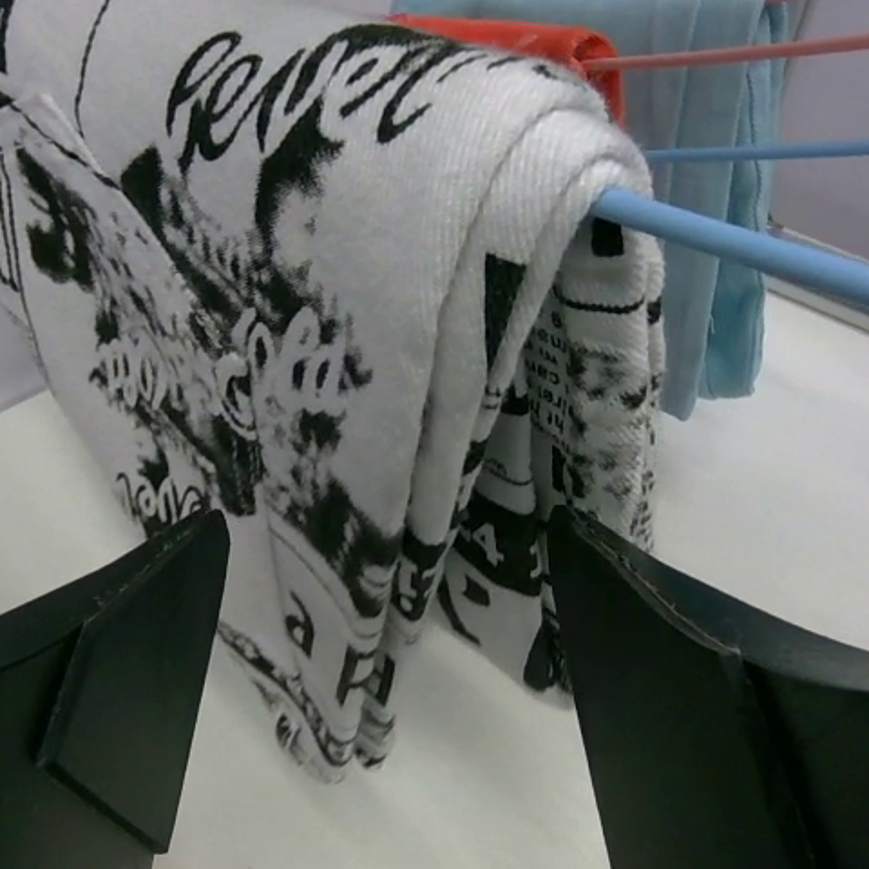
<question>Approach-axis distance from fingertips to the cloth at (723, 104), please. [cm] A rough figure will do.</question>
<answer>26</answer>
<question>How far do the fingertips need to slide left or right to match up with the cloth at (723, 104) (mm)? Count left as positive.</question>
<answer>-162</answer>
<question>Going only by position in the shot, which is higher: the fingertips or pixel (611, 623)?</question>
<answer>the fingertips</answer>
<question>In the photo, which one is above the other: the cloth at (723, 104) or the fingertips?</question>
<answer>the cloth at (723, 104)</answer>
